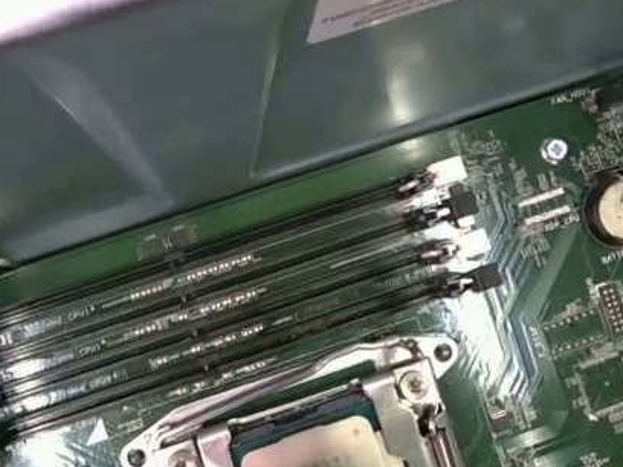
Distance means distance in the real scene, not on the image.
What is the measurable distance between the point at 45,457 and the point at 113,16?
0.150 meters

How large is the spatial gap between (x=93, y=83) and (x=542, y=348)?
160 mm

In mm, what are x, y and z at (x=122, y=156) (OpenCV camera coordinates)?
(-33, -14, 105)

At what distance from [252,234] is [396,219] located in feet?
0.138

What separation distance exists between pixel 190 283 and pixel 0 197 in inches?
2.88

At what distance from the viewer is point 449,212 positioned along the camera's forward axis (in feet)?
0.565

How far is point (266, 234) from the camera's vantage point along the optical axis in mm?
177

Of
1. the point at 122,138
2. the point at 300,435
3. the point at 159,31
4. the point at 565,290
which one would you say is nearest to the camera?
the point at 159,31

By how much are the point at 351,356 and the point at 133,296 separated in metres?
0.066

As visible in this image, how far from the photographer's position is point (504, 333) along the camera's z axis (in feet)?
0.610

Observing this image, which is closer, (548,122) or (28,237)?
(28,237)

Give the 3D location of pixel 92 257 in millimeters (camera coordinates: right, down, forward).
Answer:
(-63, 7, 170)

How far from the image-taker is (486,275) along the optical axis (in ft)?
0.556

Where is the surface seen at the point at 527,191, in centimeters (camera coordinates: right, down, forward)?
(6.5, -1.3, 19.0)

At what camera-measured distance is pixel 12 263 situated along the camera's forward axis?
0.168 meters

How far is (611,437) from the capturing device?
0.188 metres

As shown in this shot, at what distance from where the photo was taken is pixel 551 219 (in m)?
0.191

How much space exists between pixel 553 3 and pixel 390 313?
0.332 feet

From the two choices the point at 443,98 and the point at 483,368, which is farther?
the point at 483,368

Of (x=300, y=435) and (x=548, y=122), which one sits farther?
(x=548, y=122)

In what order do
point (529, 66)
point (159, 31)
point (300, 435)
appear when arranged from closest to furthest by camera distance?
point (159, 31) → point (529, 66) → point (300, 435)

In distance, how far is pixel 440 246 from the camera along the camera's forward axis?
0.177 meters

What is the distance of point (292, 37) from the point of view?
2.97 inches
